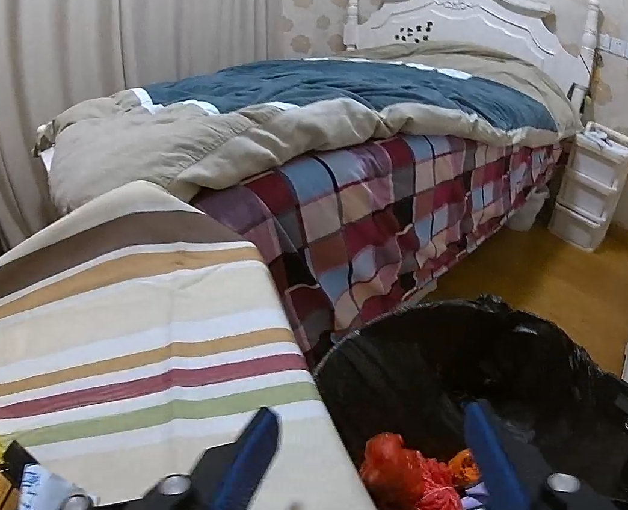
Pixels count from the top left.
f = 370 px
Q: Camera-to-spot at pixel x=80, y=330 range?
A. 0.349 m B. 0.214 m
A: B
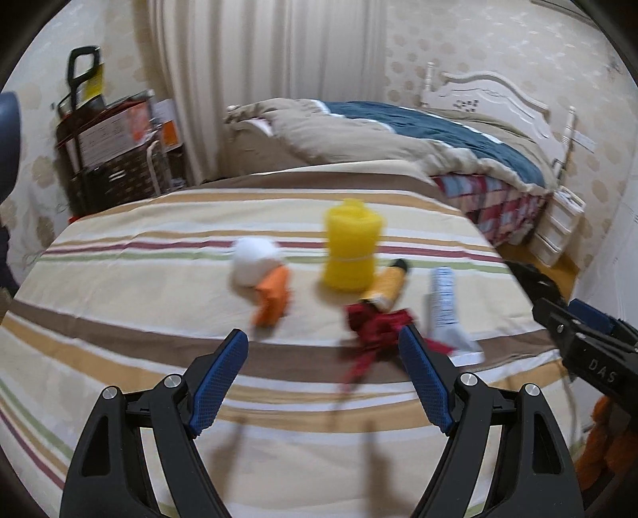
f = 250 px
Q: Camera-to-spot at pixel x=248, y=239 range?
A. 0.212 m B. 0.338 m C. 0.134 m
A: A
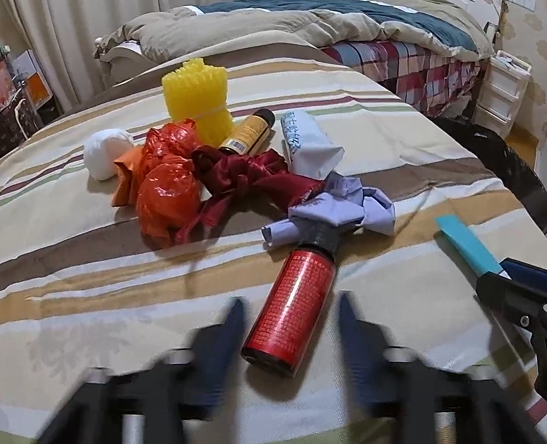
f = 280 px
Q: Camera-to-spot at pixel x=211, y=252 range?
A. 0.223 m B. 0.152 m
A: B
